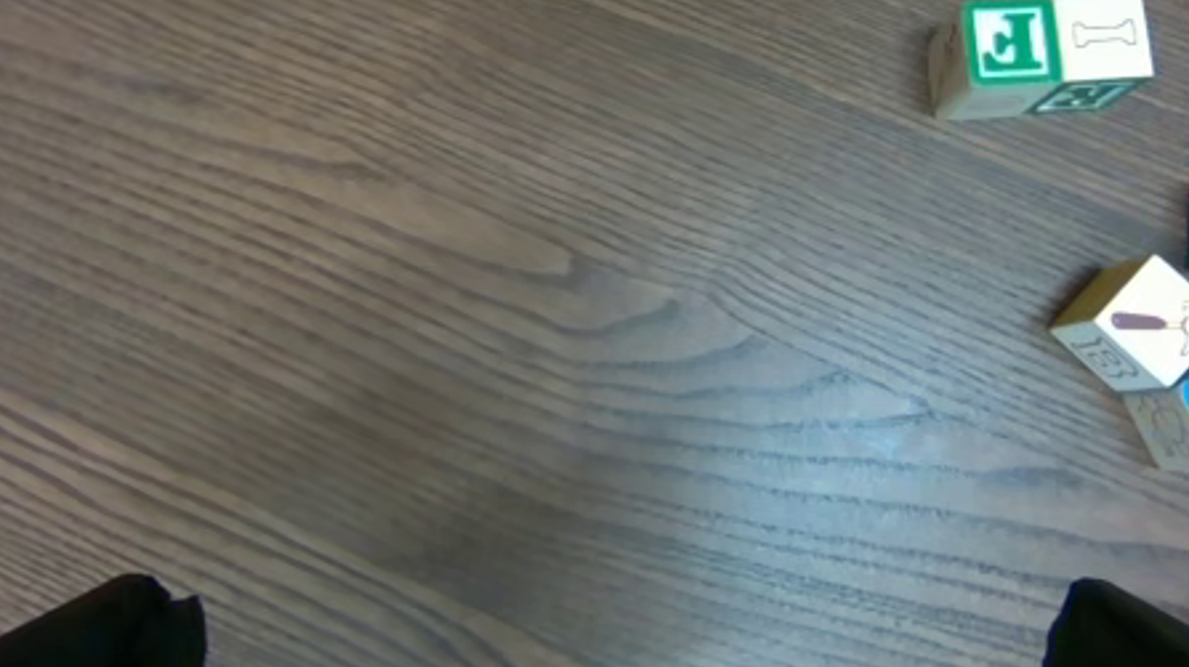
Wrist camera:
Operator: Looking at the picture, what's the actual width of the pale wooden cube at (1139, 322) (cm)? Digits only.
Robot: 3.9
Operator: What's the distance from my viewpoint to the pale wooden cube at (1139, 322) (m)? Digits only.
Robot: 0.265
